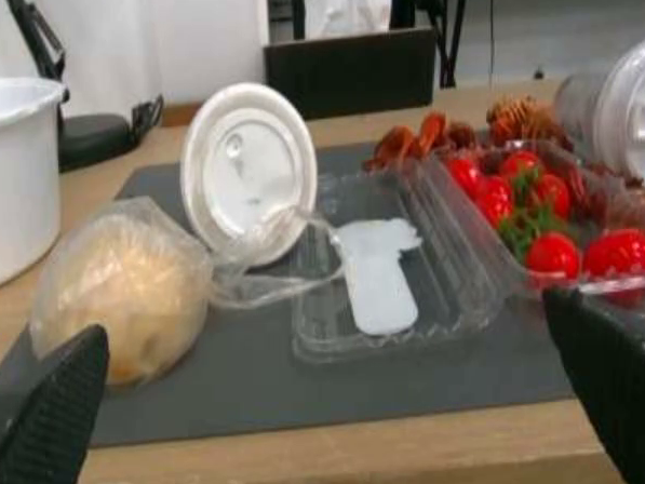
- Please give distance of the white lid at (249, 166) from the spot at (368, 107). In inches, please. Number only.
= 16.6
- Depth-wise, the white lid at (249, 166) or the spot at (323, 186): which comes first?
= white lid at (249, 166)
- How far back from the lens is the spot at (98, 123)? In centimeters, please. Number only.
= 66.7
